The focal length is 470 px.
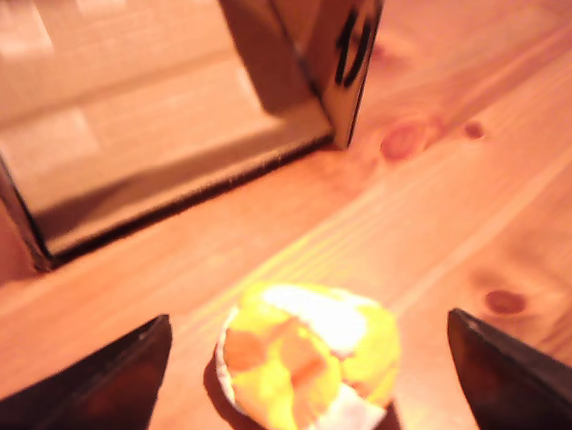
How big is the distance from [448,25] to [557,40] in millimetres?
74

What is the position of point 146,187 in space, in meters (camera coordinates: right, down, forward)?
(-0.058, -0.012, 0.196)

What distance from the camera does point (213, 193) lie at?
0.696 ft

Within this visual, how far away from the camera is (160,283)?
7.19 inches

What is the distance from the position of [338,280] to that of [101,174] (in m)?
0.104

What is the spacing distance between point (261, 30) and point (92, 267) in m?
0.134

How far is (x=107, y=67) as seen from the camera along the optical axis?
0.193m

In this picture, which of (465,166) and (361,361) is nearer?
(361,361)

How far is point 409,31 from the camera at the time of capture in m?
0.307

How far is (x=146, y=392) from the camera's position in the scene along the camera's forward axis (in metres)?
0.111

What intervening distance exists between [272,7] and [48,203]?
139 mm

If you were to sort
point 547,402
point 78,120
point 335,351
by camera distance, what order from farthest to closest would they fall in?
point 78,120 > point 335,351 > point 547,402

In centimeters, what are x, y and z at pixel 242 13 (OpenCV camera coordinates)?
(-2.1, -9.5, 22.4)

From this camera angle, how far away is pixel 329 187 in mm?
220

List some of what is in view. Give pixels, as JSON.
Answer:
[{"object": "footbag", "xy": [309, 366]}]

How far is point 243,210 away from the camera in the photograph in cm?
20.8

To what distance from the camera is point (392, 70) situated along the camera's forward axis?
0.280 meters

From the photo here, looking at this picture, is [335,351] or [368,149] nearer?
[335,351]
